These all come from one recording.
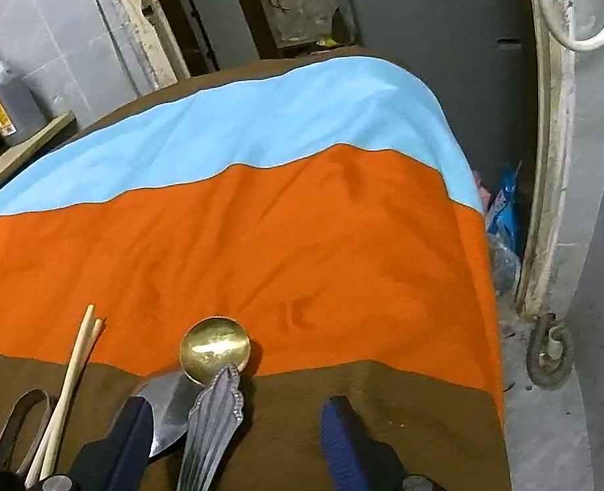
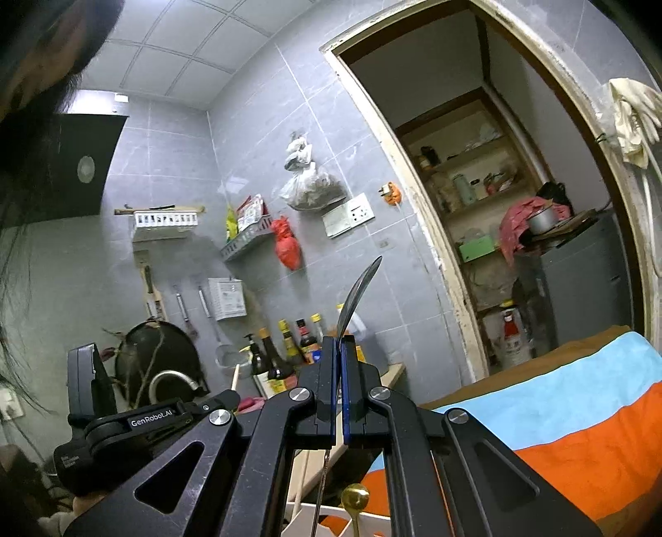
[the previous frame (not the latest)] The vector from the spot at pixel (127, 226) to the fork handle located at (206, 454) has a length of 18cm.
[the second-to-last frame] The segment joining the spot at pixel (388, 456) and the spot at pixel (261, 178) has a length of 20cm.
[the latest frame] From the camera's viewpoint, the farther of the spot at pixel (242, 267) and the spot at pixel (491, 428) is the spot at pixel (242, 267).
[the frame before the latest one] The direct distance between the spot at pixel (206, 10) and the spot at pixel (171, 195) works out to 176cm.
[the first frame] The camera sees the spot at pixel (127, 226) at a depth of 25cm.
